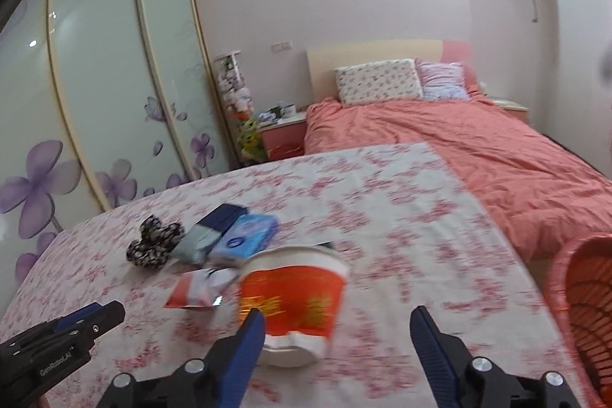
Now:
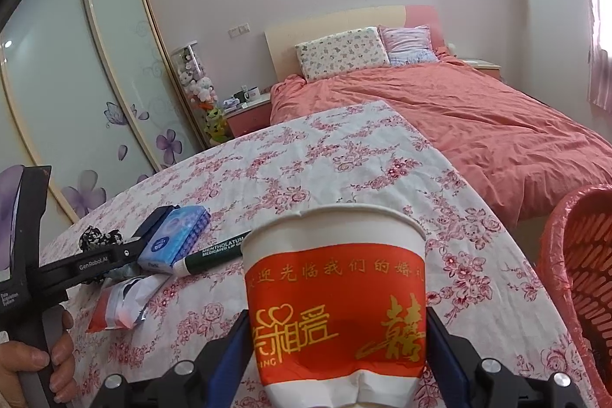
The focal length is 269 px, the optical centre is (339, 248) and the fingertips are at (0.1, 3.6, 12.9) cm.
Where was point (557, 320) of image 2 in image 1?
[554, 329]
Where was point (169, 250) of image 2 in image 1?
[245, 248]
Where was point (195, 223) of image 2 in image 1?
[269, 229]
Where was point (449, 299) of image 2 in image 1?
[477, 308]
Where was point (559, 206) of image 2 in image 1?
[565, 248]
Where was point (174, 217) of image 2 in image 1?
[246, 221]
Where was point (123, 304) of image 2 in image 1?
[206, 288]
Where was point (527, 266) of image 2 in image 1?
[534, 291]
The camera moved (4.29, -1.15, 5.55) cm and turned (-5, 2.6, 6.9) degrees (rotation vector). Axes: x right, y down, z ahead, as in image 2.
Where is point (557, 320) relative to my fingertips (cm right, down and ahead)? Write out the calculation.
Match in image 1: (554, 329)
Lens distortion: significant, but it mostly cancels in the depth
Without the rotation = (554, 329) rotated by (5, -2.6, -6.9) degrees = (537, 278)
Shift in y = 278 − 320 = -42 px
Pixels from centre = 278 − 248 = 30 px
Depth = (focal length × move down − pixels from centre × move ahead) ÷ shift = (269 × (-1.15) − 30 × 5.55) ÷ (-42) = (-309.35 − 166.5) ÷ (-42) = -475.85 ÷ (-42) = 11.3 cm
Right of the camera ≈ 12.7 cm
Down from the camera ≈ 4.2 cm
From the fingertips = (right, down, depth) − fingertips = (12.7, 4.2, 11.3) − (0.1, 3.6, 12.9) = (12.6, 0.6, -1.6) cm
Between the fingers? no
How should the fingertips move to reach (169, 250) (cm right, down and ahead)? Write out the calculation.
Match in image 1: (245, 248)
Lens distortion: too large to triangulate
Estimated depth ≈ 20.2 cm
Right of the camera ≈ -14.9 cm
Down from the camera ≈ 0.2 cm
From the fingertips = (right, down, depth) − fingertips = (-14.9, 0.2, 20.2) − (0.1, 3.6, 12.9) = (-15.0, -3.4, 7.3) cm
Between the fingers? no
